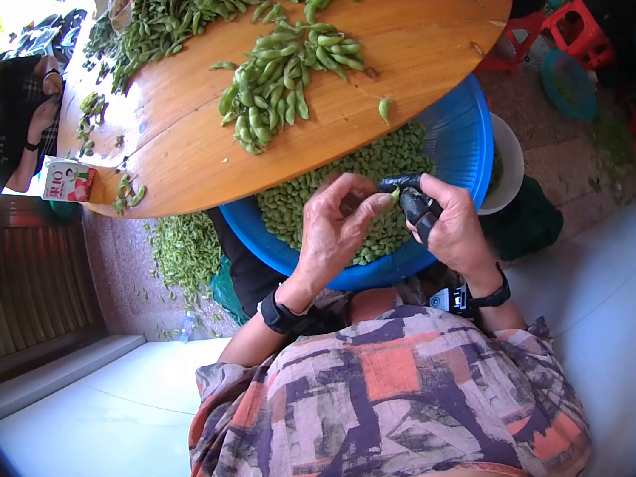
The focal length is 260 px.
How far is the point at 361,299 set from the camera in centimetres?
32.7

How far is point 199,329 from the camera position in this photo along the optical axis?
1096mm

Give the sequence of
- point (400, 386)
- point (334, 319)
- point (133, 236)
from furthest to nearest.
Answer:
point (133, 236) → point (334, 319) → point (400, 386)

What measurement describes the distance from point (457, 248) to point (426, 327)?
8.8 cm

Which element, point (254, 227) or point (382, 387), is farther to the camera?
point (254, 227)

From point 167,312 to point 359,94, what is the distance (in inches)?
51.39

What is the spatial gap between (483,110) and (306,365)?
1.181 ft

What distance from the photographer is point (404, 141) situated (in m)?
0.41

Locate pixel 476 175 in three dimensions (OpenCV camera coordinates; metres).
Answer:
(0.201, -0.077, 0.278)

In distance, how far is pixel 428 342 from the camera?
22.9 cm

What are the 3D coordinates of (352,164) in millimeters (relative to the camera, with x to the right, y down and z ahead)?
(55, -116, 400)

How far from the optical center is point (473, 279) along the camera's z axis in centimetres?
23.4

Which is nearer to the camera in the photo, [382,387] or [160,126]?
[382,387]

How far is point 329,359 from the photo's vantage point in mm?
243

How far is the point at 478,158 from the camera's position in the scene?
0.28 meters

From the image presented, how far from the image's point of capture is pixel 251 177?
28.0 cm

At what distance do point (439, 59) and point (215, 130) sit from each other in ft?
0.94

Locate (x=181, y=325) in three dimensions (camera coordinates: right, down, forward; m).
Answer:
(-0.657, 0.423, 1.086)

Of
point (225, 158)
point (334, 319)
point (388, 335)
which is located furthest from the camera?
point (334, 319)

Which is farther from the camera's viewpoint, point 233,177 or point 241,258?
point 241,258

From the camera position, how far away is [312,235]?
0.866ft

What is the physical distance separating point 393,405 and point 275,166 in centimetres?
26.6

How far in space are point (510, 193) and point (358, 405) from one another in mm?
697
